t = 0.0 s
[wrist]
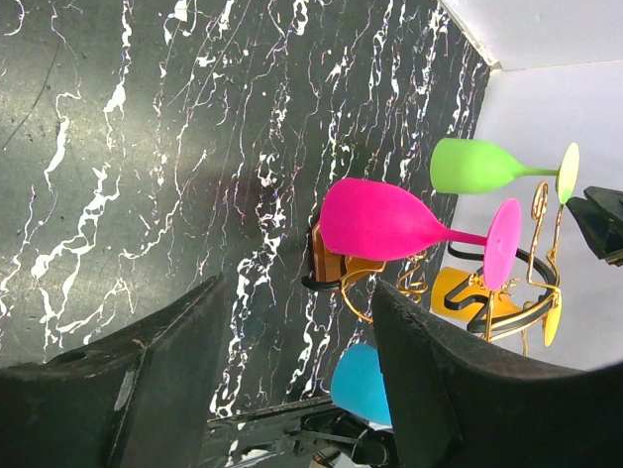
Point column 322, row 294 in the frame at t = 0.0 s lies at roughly 59.9 cm from the camera.
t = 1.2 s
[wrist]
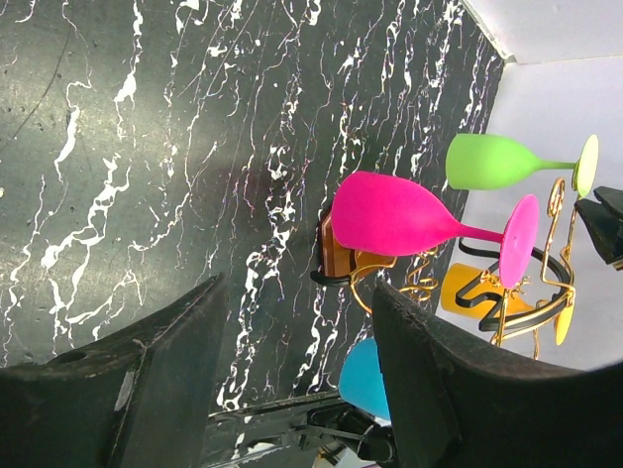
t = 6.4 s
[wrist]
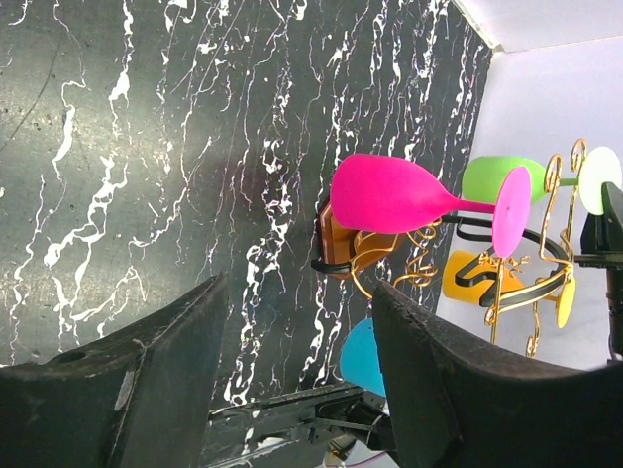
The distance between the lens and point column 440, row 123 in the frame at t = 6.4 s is 74.4 cm.
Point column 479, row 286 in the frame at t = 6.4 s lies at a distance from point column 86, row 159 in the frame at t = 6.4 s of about 54.2 cm.
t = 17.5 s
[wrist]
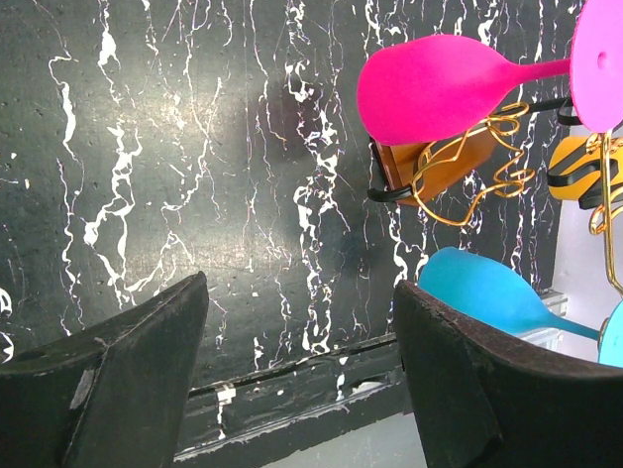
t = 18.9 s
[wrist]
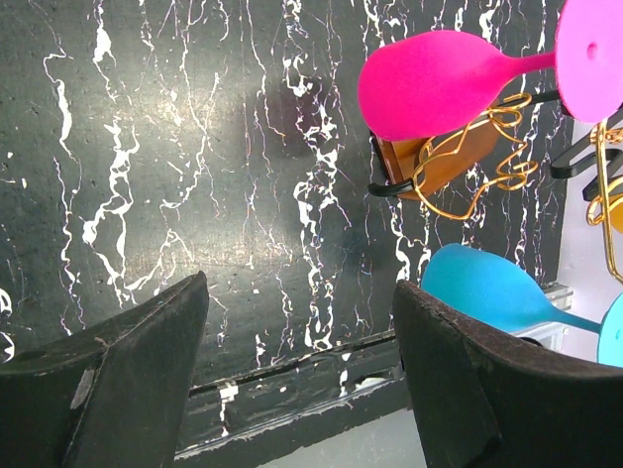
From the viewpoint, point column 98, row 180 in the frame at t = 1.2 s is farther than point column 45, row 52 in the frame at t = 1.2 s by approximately 4.5 cm.
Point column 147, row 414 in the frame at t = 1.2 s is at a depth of 7.3 cm.
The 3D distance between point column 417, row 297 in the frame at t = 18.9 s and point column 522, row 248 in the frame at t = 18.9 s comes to 63.1 cm.
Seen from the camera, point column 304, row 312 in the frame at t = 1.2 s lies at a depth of 56.6 cm.
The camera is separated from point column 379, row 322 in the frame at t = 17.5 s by 53.8 cm.
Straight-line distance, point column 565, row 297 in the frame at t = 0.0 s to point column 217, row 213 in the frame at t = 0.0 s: 65.9 cm.
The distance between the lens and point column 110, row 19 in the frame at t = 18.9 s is 32.5 cm.
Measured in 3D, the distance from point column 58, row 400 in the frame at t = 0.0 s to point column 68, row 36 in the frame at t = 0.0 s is 36.3 cm.
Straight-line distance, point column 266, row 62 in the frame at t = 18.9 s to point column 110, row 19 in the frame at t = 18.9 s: 14.5 cm.
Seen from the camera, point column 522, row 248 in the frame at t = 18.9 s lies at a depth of 66.0 cm.
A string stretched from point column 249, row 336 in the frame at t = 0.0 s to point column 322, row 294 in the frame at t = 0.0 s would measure 13.9 cm.
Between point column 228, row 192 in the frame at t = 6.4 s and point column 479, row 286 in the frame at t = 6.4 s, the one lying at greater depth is point column 479, row 286 in the frame at t = 6.4 s.
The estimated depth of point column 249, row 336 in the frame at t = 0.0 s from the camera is 51.2 cm.
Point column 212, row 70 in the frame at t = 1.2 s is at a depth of 39.4 cm.
